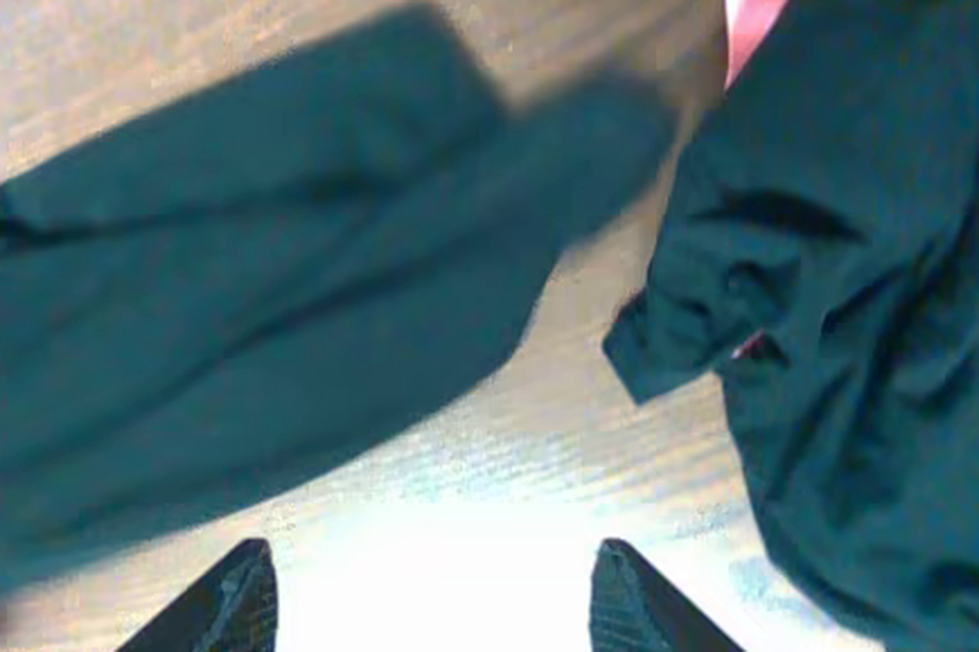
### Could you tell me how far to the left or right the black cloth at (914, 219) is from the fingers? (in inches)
For the black cloth at (914, 219): 6.8 in right.

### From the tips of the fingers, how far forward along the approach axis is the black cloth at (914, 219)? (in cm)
Roughly 18.3 cm.

